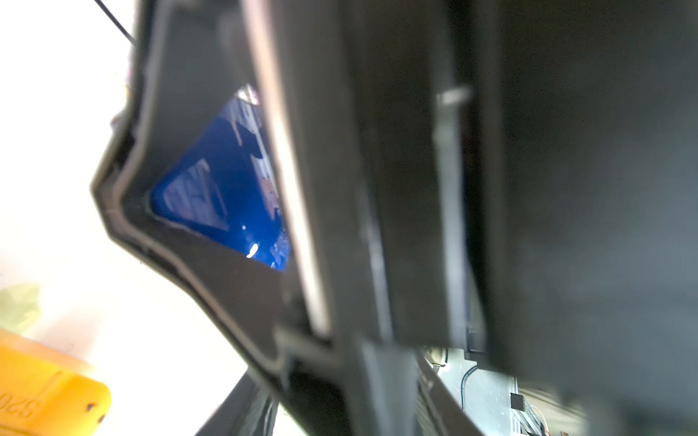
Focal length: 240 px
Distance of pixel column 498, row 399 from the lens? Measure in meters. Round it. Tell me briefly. The estimated depth of pixel column 498, row 399 from the camera is 0.52m.
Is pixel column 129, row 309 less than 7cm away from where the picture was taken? no
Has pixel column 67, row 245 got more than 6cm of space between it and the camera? yes
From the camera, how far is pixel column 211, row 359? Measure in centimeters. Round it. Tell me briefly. Pixel column 211, row 359 lies at roughly 16cm from the camera.
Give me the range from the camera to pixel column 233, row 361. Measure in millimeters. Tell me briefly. Along the camera's viewing axis, pixel column 233, row 361 is 167mm out.
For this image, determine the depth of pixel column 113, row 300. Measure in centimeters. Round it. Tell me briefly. Pixel column 113, row 300 is at a depth of 13cm.
